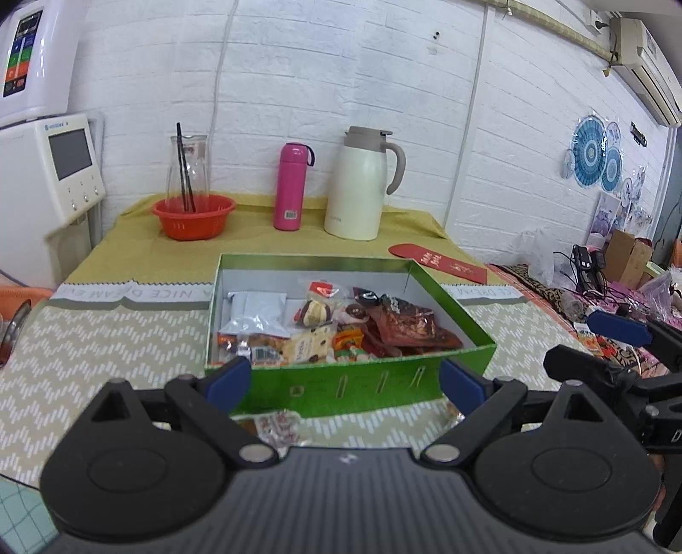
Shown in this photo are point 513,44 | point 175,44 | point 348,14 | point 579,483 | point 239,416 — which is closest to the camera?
point 579,483

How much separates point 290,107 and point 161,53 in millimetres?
354

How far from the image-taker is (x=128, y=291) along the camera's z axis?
1.222 ft

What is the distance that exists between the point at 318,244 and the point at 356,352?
0.386 m

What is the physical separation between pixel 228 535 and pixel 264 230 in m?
0.700

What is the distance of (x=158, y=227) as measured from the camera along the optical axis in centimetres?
60.2

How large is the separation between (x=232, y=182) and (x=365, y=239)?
35.1 centimetres

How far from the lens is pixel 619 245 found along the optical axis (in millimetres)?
1132

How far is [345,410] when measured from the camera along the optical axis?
27.7 centimetres

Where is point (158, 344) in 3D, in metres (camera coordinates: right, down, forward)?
(-0.218, 0.070, 0.308)

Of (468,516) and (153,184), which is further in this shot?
(153,184)

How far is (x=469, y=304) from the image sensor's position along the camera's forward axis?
0.526m

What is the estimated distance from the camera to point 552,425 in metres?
0.061

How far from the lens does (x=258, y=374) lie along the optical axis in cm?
22.6

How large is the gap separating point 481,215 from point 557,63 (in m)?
0.675

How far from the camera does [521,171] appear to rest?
91.5 cm

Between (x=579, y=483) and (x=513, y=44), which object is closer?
(x=579, y=483)

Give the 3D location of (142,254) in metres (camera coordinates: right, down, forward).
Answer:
(-0.380, -0.052, 0.486)

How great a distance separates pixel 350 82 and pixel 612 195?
1.371 metres

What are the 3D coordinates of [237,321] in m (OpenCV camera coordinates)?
(-0.126, 0.042, 0.334)

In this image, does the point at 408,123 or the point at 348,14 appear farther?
the point at 408,123

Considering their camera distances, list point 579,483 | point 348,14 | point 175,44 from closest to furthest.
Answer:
point 579,483
point 175,44
point 348,14

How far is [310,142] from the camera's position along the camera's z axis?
708mm
